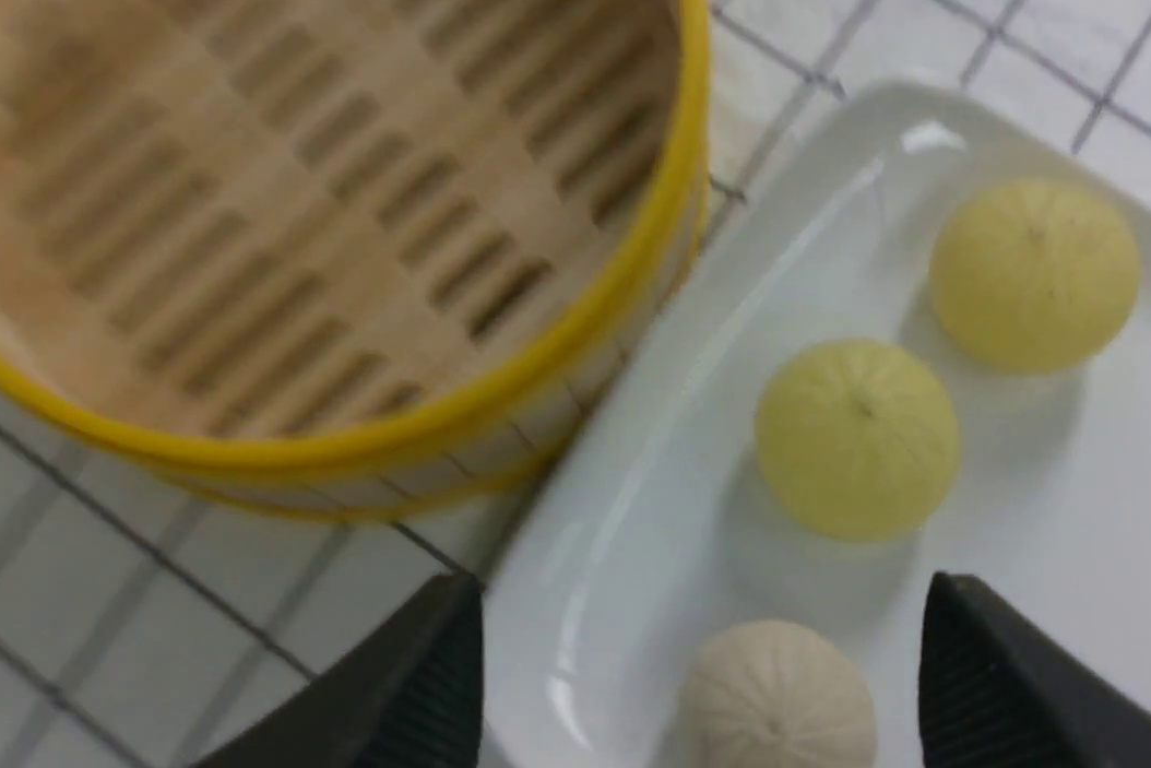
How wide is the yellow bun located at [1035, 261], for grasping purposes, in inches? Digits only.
2.2
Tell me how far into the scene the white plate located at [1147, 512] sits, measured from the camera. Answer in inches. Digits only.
11.0
